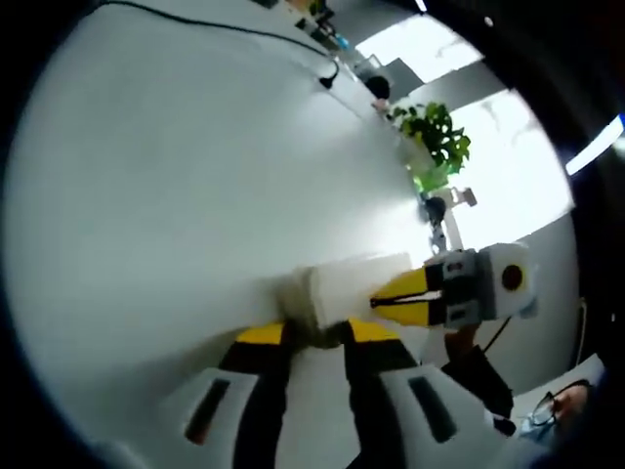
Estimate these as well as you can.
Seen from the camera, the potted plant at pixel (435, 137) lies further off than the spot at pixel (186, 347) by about 70.5 cm.
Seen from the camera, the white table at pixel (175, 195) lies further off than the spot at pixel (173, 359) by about 3.0 cm.
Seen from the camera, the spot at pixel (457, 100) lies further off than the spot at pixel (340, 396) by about 172.0 cm.
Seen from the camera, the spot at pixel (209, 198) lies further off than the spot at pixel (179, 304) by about 3.3 cm.
